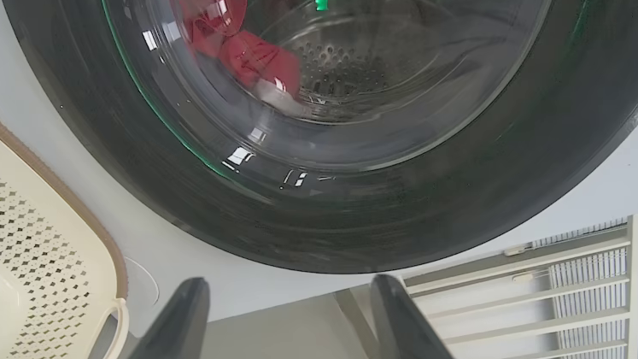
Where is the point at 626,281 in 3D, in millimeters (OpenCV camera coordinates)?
(1144, 380, 1558)

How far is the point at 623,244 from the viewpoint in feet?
4.913

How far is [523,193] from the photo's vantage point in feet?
1.170

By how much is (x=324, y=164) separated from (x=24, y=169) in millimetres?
304

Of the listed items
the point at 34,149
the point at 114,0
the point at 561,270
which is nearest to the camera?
the point at 114,0

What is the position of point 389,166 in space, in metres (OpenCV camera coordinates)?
(0.064, -0.010, 0.389)

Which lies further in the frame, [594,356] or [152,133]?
[594,356]

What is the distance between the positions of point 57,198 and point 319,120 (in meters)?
0.290

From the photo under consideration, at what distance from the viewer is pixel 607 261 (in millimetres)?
1595

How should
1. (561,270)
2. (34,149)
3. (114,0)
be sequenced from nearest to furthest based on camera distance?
(114,0)
(34,149)
(561,270)

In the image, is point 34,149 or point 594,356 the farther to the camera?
point 594,356

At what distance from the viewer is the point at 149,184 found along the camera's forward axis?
377 millimetres

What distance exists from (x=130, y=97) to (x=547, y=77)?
33.0cm

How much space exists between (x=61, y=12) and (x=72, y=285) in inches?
11.80

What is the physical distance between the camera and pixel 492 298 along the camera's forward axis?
1.785 meters

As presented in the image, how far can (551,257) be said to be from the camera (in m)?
1.623

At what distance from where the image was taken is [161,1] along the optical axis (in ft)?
1.225

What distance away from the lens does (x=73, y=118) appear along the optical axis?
14.03 inches

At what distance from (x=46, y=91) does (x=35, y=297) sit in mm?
267

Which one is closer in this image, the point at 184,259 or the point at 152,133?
the point at 152,133

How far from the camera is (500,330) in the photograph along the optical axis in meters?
1.821

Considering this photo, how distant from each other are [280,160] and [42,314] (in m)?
0.343

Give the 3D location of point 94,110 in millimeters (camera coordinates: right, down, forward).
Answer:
(-189, -58, 351)
